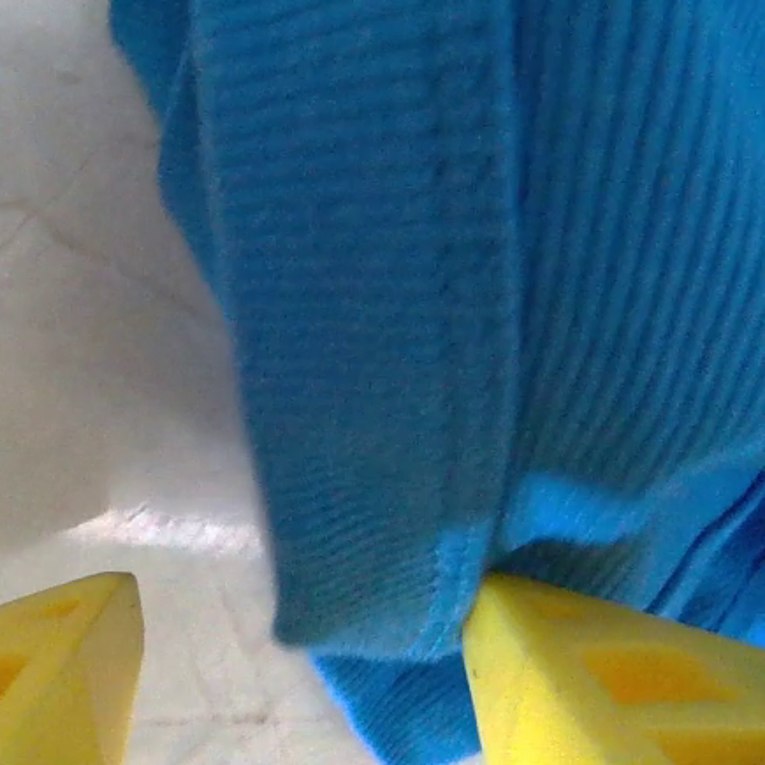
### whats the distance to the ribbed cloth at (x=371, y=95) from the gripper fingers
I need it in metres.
approximately 0.066 m

